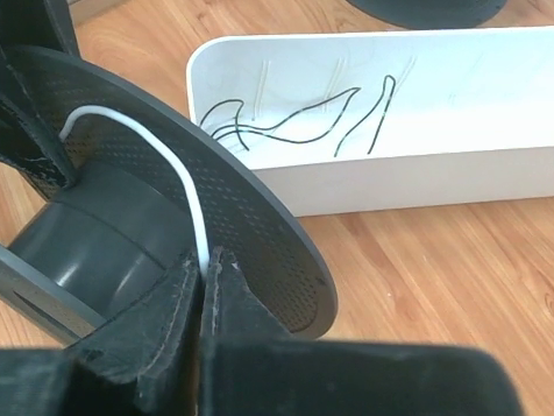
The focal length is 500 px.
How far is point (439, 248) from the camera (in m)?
0.356
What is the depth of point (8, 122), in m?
0.177
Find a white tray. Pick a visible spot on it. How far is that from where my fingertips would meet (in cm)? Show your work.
Where the fingertips would meet: pixel (199, 263), depth ≈ 14.9 cm
White tray: pixel (534, 111), depth ≈ 41.5 cm
Ahead = object depth - fingertip depth = 41.5 - 14.9 = 26.6 cm
Right of the fingertips ≈ 27.0 cm
Down from the fingertips ≈ -9.4 cm
Straight-line distance = sqrt(ahead^2 + right^2 + down^2) = sqrt(26.6^2 + 27.0^2 + (-9.4)^2) = 39.1 cm
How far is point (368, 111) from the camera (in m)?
0.404
